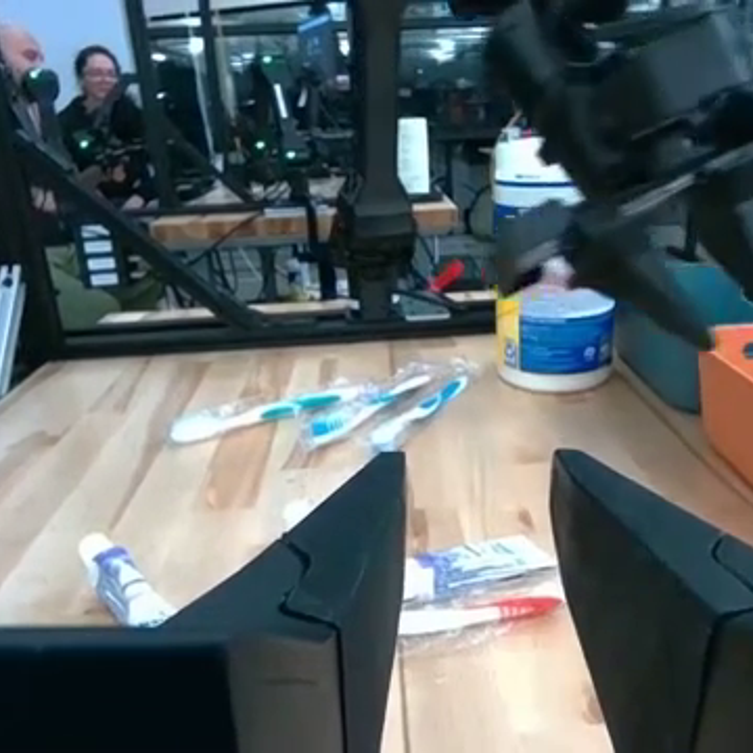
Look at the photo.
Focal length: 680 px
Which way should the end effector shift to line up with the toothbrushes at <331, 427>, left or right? Left.
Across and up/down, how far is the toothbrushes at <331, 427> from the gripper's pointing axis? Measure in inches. 3.6 inches left, then 6.8 inches down.
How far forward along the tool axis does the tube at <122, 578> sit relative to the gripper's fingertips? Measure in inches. 7.5 inches.
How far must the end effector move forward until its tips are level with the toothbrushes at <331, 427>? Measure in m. 0.402 meters.
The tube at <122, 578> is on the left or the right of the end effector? Left.
